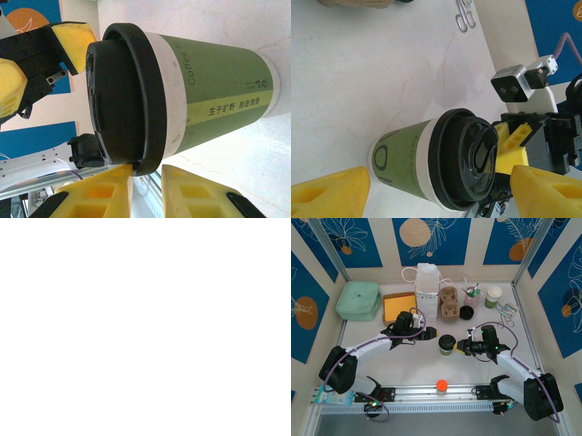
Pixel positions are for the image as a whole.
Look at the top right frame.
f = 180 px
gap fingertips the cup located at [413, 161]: 5.6cm
